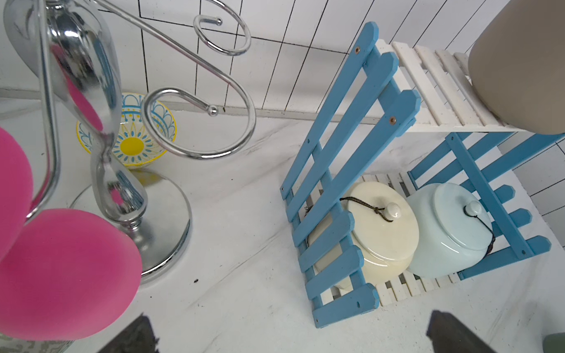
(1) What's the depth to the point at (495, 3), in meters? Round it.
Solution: Roughly 0.48 m
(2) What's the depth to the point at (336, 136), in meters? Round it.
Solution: Roughly 0.29 m
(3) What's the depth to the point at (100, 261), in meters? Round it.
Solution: Roughly 0.19 m
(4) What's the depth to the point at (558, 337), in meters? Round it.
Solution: Roughly 0.48 m
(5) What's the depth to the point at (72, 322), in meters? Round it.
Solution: Roughly 0.18 m
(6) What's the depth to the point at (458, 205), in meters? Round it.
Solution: Roughly 0.39 m
